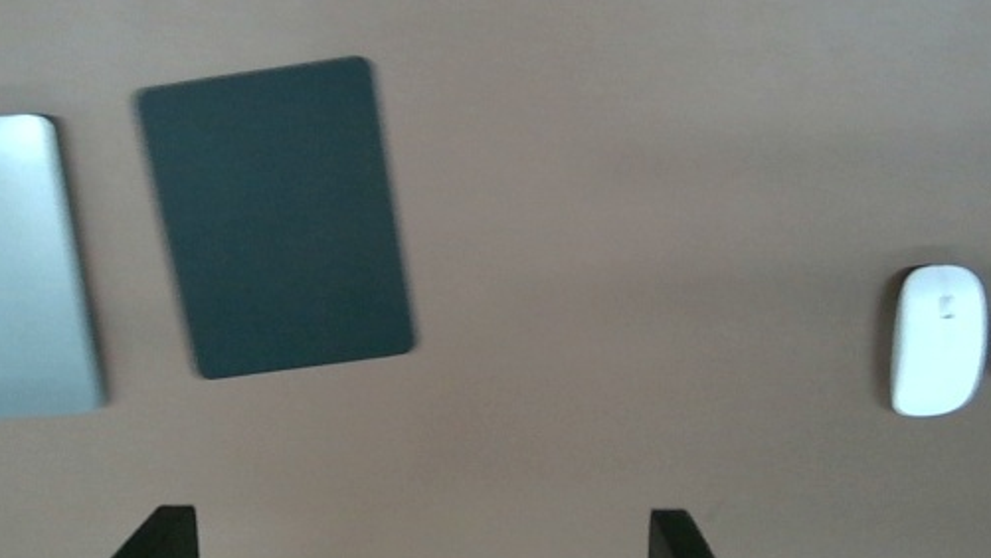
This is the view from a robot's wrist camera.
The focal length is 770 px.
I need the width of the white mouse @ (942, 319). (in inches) Approximately 2.5 in.
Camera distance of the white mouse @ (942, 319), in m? About 0.528 m from the camera.
